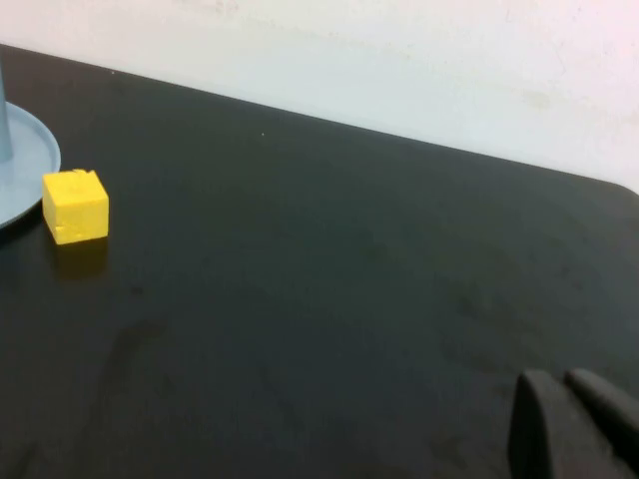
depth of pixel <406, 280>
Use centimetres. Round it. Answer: Roughly 40 cm.
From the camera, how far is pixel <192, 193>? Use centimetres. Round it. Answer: Around 41 cm.
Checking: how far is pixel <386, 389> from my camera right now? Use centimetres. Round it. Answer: Close to 33 cm.
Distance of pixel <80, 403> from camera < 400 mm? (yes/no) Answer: Yes.
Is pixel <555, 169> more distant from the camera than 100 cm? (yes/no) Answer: No.
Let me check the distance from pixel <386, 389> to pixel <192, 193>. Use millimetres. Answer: ~185 mm
